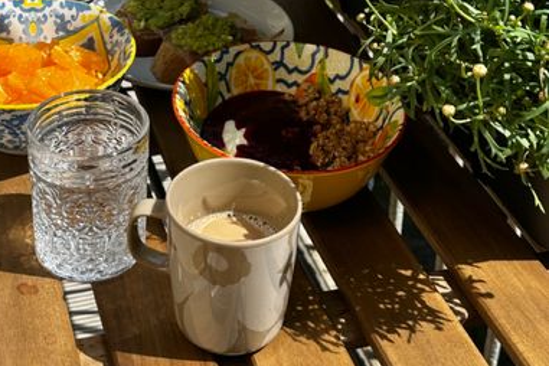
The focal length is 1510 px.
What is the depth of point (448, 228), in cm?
101.7
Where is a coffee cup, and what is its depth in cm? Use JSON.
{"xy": [225, 251], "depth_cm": 89.3}
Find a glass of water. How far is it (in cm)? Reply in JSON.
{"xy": [87, 180], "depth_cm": 98.2}
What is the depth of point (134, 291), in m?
0.98
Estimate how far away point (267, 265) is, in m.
0.91
